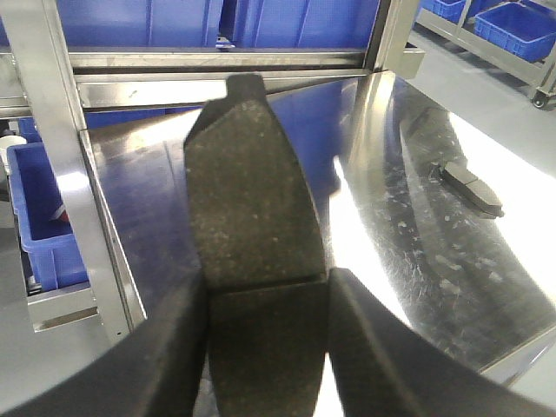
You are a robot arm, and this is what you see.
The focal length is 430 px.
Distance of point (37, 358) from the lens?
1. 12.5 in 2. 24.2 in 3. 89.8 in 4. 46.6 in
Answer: 4.
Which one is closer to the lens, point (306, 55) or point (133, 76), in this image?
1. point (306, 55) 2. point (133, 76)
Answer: 2.
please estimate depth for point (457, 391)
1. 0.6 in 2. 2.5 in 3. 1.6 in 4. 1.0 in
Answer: 2.
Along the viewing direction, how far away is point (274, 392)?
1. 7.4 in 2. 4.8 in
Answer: 2.
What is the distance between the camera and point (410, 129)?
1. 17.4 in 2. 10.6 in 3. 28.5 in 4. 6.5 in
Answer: 3.
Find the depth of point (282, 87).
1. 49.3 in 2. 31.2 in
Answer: 2.
